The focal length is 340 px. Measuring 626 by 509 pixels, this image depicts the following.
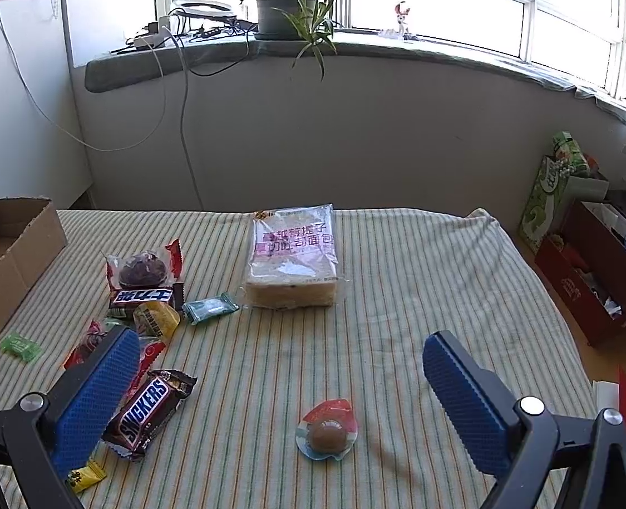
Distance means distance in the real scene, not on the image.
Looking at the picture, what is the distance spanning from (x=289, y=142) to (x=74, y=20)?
0.62 meters

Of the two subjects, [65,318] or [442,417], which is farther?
[65,318]

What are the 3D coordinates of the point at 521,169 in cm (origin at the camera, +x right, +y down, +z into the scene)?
(55.4, -21.0, 76.1)

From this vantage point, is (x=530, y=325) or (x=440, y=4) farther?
(x=440, y=4)

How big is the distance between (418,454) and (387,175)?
0.65 metres

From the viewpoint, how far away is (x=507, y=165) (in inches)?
29.64

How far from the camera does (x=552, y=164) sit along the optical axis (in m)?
0.70

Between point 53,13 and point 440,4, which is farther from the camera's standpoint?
point 440,4

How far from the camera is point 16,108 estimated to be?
0.44 metres

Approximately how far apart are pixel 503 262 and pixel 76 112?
913 millimetres

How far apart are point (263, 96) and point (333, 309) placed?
1.682 feet

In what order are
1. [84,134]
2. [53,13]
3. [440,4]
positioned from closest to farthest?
1. [53,13]
2. [84,134]
3. [440,4]

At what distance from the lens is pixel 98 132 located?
67.4cm

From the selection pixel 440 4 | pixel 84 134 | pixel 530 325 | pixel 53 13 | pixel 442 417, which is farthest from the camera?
pixel 440 4

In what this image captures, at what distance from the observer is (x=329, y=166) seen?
74.4cm

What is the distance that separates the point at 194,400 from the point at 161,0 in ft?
4.83

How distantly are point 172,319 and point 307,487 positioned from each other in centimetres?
17.4

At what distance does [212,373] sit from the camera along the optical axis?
0.825 feet

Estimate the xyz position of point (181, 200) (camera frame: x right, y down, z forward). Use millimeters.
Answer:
(-319, -129, 782)

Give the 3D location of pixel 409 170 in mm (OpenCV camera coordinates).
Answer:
(227, -191, 757)

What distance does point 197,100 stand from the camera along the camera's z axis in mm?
640

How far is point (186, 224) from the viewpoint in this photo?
40.4 cm

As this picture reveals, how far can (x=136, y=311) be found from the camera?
269 mm
